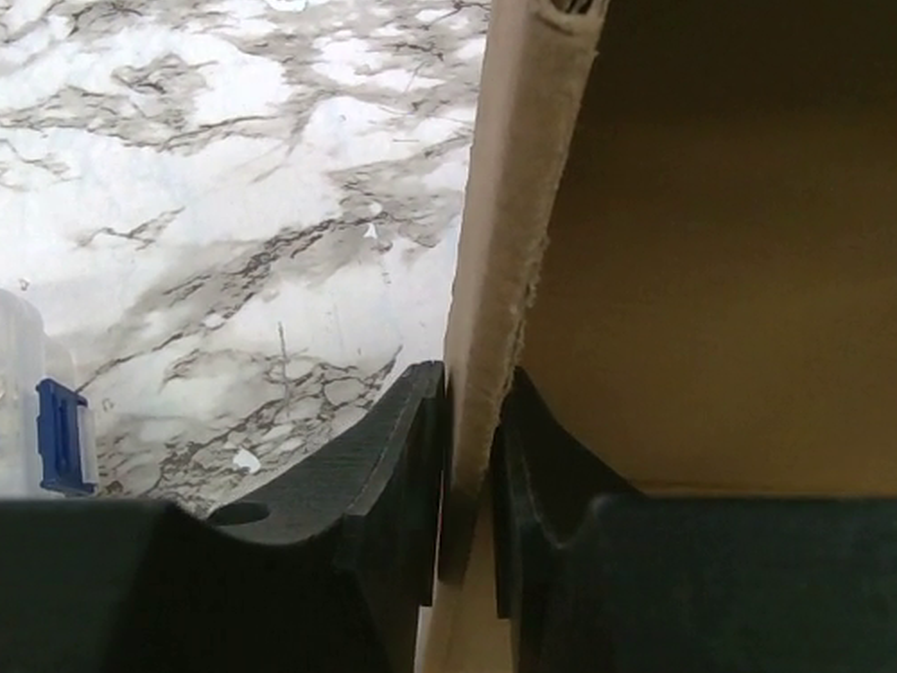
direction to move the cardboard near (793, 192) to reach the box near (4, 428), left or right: left
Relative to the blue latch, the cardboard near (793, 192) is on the right in the image.
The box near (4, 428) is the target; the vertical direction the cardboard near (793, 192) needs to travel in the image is down.
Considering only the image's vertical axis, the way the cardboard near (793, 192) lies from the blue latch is up.
